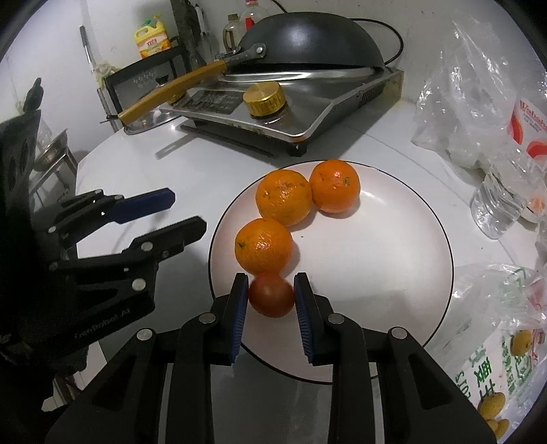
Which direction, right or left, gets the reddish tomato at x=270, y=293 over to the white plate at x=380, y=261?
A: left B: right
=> B
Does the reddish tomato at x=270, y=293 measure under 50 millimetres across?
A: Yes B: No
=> A
